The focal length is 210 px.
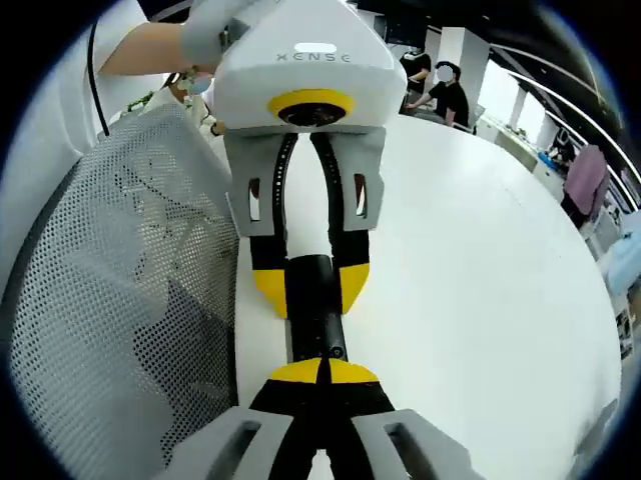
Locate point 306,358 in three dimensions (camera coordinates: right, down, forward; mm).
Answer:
(-10, 68, 127)

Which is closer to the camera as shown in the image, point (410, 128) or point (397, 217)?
point (397, 217)

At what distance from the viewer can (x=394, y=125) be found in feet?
1.617

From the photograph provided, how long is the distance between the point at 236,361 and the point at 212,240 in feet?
0.403

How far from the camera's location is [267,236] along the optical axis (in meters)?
0.123

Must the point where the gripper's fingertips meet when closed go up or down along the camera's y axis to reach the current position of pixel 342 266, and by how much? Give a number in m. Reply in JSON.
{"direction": "up", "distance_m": 0.048}

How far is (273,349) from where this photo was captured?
0.146 meters

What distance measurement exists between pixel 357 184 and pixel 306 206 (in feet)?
0.448

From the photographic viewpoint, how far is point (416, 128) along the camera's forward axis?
1.666ft

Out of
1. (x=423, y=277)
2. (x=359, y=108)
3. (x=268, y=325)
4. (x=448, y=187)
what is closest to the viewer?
(x=359, y=108)

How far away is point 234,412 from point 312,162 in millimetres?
328

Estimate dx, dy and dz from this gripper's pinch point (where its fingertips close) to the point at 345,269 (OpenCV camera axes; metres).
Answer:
(0.003, -0.046, 0.009)

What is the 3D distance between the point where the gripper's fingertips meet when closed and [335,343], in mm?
10

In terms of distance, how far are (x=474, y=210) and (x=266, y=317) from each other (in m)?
0.334

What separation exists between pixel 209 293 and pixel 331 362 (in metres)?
0.131

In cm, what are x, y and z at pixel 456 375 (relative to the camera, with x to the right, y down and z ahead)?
(11.5, 10.3, 13.3)

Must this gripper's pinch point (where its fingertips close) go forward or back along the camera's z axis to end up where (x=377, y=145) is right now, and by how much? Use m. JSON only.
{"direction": "back", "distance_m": 0.025}

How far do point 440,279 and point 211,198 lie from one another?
0.262 metres

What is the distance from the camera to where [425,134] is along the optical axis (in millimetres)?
481

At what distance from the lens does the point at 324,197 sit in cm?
25.6

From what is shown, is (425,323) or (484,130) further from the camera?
(484,130)

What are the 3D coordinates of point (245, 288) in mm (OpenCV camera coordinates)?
(-67, 29, 175)

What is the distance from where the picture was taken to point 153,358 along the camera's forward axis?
0.326 ft

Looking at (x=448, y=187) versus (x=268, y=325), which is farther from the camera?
(x=448, y=187)

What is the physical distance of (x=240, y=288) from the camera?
175mm

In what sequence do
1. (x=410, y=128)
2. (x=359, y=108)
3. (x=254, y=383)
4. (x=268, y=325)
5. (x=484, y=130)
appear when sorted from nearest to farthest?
(x=359, y=108), (x=254, y=383), (x=268, y=325), (x=410, y=128), (x=484, y=130)

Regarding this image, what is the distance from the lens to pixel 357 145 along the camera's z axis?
0.102 metres
